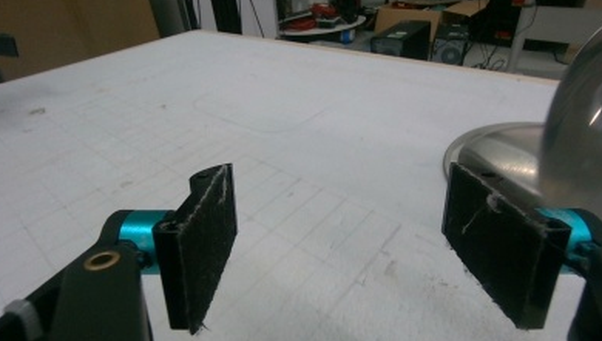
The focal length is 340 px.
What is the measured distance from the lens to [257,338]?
0.147 meters

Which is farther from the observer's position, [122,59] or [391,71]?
[122,59]

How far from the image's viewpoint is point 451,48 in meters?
1.547

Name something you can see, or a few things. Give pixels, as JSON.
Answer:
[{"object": "bowl", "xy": [595, 121]}]

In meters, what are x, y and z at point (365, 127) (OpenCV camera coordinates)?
(0.056, -0.038, 0.294)

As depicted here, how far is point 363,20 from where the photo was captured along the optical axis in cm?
288.7

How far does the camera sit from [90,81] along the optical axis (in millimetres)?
475

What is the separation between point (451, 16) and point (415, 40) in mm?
764

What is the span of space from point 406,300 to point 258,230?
0.091 metres

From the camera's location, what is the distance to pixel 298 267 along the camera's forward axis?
177mm

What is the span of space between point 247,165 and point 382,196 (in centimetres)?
10.5

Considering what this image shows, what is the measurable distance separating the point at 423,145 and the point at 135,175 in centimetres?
22.7

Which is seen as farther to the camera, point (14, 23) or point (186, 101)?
point (14, 23)

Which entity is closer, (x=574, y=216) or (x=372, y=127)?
(x=574, y=216)

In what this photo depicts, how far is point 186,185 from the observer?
0.806 ft

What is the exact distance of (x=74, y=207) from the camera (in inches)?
9.32

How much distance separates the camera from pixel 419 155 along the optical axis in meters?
0.251

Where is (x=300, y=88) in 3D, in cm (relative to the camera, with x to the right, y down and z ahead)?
(-0.1, -9.2, 38.1)
